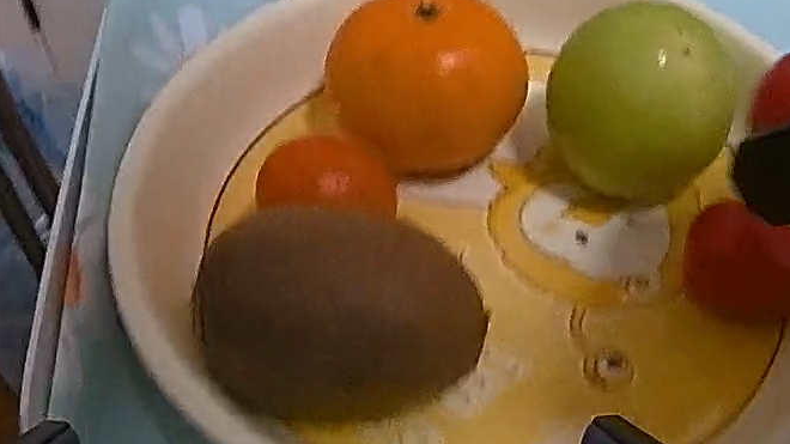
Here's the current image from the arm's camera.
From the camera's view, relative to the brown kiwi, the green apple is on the right.
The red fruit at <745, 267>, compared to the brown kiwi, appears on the right side in the image.
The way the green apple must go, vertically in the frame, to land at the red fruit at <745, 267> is down.
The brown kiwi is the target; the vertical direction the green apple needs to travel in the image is down.
